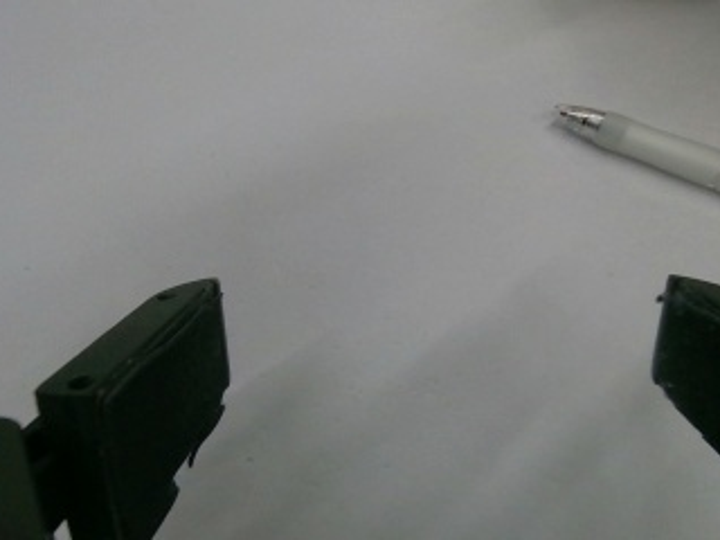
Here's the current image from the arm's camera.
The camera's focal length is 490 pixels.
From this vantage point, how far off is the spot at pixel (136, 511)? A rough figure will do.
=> I'd say 6 centimetres.
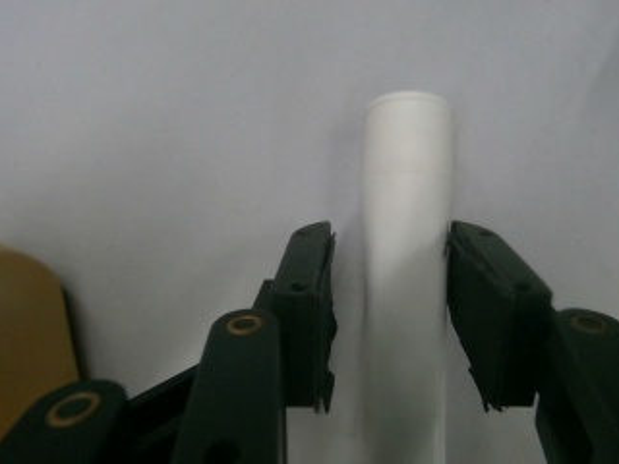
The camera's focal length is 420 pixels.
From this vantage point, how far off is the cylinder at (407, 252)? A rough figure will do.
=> I'd say 8 centimetres.
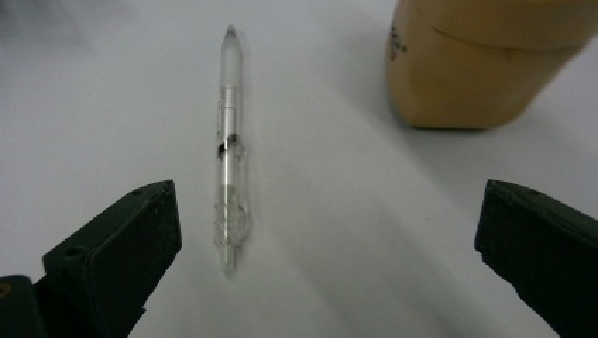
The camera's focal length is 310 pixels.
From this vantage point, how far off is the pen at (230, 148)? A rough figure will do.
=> I'd say 16 centimetres.
